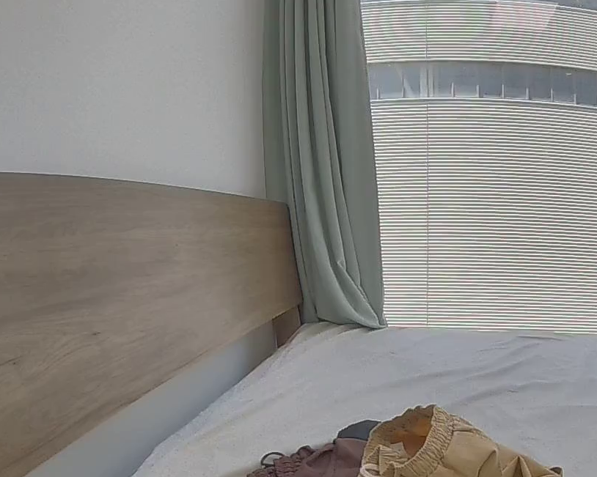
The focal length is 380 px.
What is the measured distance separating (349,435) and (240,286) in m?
0.62

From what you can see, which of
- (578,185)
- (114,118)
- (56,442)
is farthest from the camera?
(578,185)

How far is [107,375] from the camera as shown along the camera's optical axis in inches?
23.70

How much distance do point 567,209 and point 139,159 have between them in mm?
1468

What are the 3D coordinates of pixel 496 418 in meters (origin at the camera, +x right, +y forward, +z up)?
(0.381, 0.611, -0.340)

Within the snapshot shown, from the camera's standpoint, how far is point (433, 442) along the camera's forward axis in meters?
0.36

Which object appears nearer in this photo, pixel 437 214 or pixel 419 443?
pixel 419 443

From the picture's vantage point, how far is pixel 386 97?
1.52 metres

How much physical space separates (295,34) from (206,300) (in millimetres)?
1059

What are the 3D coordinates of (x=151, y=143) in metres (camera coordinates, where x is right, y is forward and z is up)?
(-0.324, 0.863, 0.214)

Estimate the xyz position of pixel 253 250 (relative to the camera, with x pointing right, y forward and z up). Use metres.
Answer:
(-0.139, 1.210, -0.034)

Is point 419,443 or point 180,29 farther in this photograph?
point 180,29

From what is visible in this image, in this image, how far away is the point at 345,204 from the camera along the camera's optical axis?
141.8cm

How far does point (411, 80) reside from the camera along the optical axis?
1.49 m

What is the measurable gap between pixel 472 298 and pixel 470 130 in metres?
0.68

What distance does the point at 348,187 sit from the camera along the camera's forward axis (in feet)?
4.66

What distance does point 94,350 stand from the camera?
0.59 m

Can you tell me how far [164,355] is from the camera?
0.75 m

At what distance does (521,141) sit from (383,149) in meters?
0.55

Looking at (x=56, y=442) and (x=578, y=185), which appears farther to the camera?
(x=578, y=185)

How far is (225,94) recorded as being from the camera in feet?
3.97

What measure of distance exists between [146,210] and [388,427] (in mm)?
615

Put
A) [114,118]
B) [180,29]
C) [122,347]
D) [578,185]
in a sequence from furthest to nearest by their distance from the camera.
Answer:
[578,185]
[180,29]
[114,118]
[122,347]
